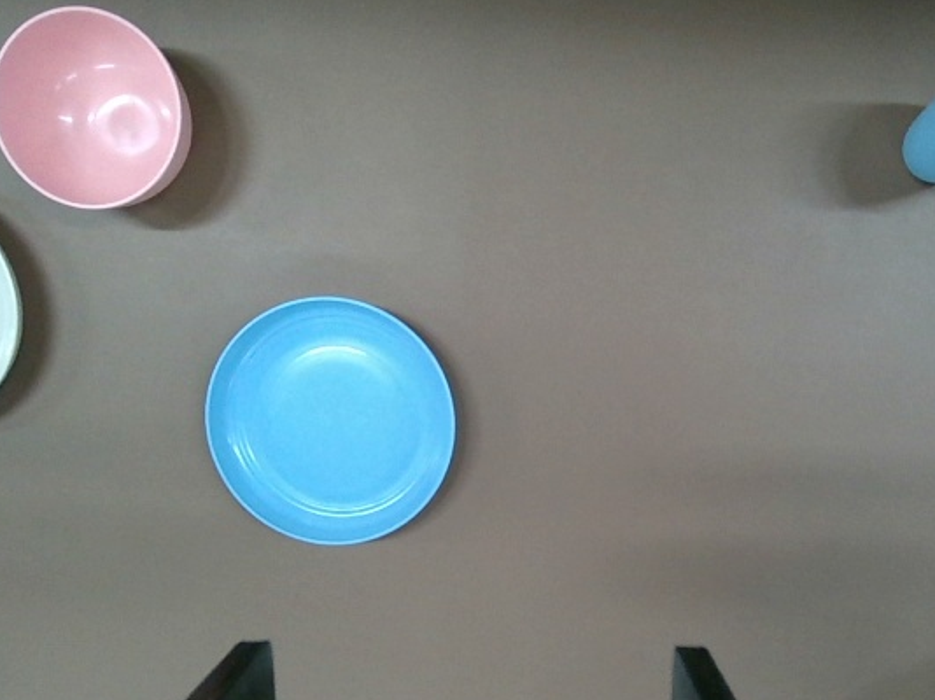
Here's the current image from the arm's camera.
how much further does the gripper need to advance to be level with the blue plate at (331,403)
Around 15.4 in.
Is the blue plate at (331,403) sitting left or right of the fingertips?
Left.
